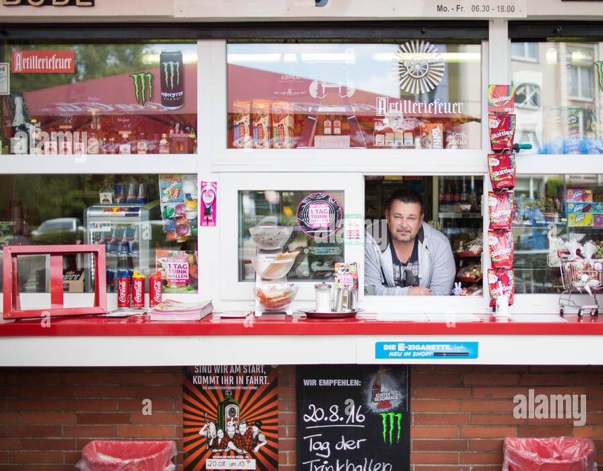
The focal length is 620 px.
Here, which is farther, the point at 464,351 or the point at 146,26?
the point at 146,26

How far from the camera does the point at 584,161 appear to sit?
3754 millimetres

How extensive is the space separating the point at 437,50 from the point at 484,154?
741 millimetres

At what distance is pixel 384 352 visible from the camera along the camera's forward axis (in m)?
3.31

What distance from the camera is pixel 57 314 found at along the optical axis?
143 inches

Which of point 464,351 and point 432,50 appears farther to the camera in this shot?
point 432,50

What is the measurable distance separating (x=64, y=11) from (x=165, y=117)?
83cm

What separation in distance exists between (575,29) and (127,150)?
2.92 metres

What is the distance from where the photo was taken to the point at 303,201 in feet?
12.7

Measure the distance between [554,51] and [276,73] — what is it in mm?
1779

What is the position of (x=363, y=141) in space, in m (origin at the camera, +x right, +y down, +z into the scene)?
(0.40, -0.60, 3.95)

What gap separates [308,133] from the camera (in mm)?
3993

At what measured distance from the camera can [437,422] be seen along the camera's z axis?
3.54 m

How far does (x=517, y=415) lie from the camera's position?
11.5 ft

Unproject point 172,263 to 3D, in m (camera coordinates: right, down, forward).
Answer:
(-0.80, 0.18, 3.95)

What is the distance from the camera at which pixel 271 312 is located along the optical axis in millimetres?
3624

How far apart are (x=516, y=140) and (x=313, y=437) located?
223 cm

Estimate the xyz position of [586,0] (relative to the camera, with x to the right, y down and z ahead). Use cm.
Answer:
(170, -140, 364)

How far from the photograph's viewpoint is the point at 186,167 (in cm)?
394

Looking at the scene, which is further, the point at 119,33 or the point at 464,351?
the point at 119,33

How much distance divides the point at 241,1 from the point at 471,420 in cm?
285
